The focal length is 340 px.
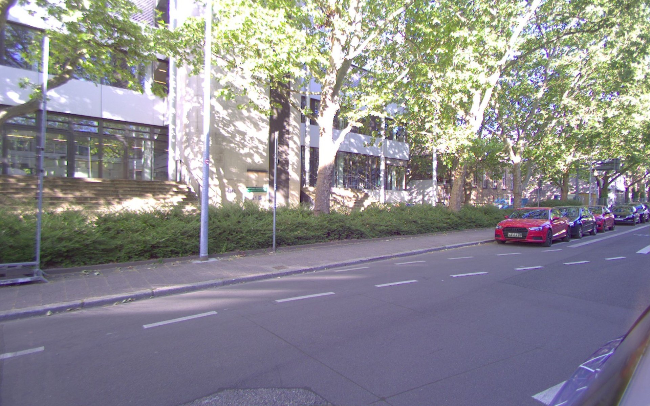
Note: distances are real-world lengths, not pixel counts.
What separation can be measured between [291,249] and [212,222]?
7.60 ft

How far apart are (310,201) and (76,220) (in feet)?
24.9

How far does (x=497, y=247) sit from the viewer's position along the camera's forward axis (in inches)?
459

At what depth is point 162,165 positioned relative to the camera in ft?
70.8

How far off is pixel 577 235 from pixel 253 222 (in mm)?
15343

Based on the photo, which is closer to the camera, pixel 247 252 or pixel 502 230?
pixel 247 252

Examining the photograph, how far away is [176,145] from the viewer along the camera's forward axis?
17.5 m

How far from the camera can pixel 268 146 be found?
728 inches

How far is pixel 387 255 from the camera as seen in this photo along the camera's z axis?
9.49 meters

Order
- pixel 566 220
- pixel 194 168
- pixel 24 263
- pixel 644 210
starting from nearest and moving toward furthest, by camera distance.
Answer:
pixel 24 263, pixel 566 220, pixel 194 168, pixel 644 210

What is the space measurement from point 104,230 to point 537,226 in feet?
44.5

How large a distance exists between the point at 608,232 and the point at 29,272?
74.9 feet

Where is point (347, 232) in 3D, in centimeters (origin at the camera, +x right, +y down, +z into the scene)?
(90, 108, 1139)

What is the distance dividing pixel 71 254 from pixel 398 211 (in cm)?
1199

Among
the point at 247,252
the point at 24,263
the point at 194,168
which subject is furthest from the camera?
the point at 194,168

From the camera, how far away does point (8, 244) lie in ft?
20.0

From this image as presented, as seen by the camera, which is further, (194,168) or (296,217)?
(194,168)

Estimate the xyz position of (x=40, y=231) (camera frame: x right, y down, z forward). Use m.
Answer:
(-4.90, 0.55, 5.87)

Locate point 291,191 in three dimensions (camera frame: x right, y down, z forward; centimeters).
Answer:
(-169, -42, 1955)

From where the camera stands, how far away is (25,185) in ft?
40.1

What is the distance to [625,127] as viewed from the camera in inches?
1096

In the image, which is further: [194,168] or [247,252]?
[194,168]

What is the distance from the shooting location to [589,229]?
52.2 ft
